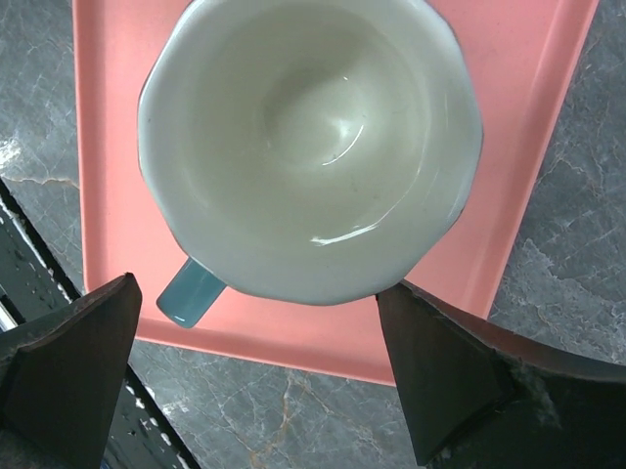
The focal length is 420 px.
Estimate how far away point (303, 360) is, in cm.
24.9
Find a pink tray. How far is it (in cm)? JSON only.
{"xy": [521, 43], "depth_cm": 18.2}
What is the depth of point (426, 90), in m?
0.095
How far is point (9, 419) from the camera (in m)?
0.073
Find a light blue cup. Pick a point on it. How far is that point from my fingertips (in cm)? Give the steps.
Where the fingertips would meet: at (257, 283), depth ≈ 15.0 cm
Light blue cup: at (305, 227), depth ≈ 10.9 cm
Ahead = object depth − fingertip depth = 10.9 − 15.0 = -4.1 cm
Right of the fingertips ≈ 1.3 cm
Down from the fingertips ≈ -1.9 cm
Straight-line distance = √(ahead² + right² + down²) = √((-4.1)² + 1.3² + (-1.9)²) = 4.7 cm
